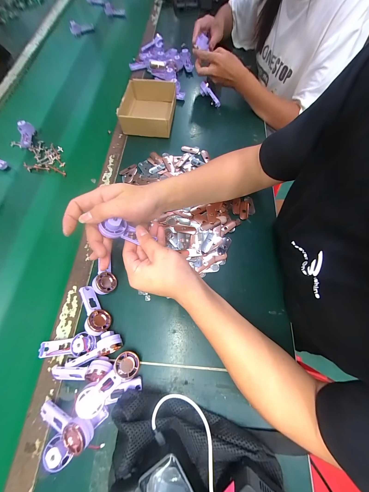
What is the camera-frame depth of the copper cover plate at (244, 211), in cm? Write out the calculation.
Edge pixels: (244, 200), (243, 220)
Physical size across the view ≈ 4.7 cm
Size in pixels = √((244 − 243)² + (220 − 200)²) = 20 px
Focal length ≈ 180 px
Distance = focal length × physical size / size in pixels = 180 × 4.7 / 20 = 42.3 cm
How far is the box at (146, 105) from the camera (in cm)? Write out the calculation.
Edge pixels: (146, 79), (146, 137)
Physical size across the view ≈ 16.4 cm
Size in pixels = 137 − 79 = 58 px
Distance = focal length × physical size / size in pixels = 180 × 16.4 / 58 = 50.9 cm
